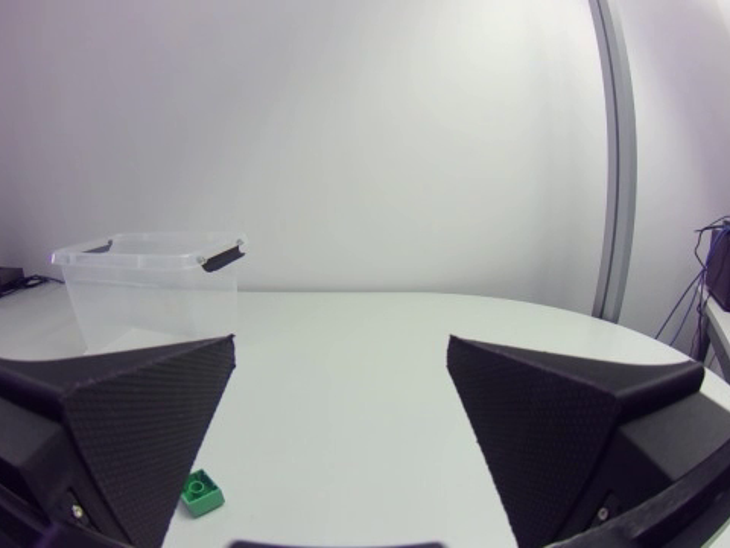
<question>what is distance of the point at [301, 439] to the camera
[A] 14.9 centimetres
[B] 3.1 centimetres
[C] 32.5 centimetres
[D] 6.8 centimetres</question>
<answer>[C]</answer>
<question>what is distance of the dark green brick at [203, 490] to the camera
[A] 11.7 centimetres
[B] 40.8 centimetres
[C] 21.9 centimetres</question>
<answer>[C]</answer>
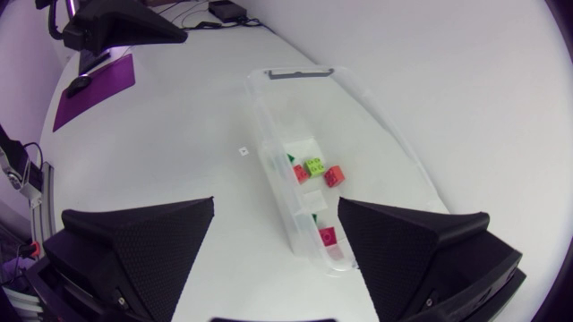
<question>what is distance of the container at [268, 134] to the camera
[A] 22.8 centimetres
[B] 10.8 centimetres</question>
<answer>[A]</answer>
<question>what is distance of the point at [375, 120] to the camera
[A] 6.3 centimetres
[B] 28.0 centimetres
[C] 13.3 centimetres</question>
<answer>[B]</answer>
